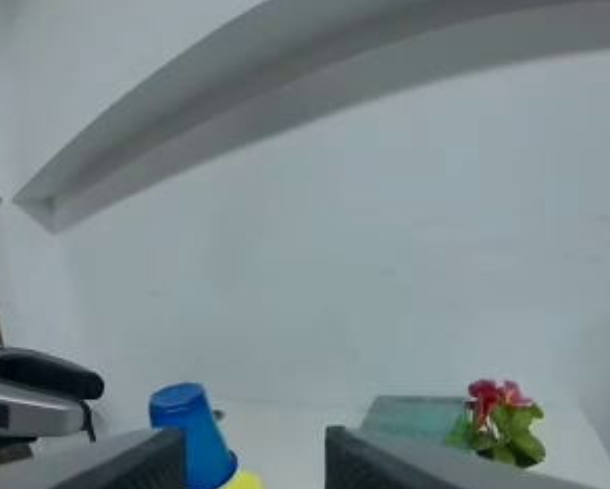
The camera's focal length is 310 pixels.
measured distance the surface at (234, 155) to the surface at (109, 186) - 47 cm
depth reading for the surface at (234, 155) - 66 cm
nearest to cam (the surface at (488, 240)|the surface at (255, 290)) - the surface at (488, 240)
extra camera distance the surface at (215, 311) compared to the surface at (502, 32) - 25 cm
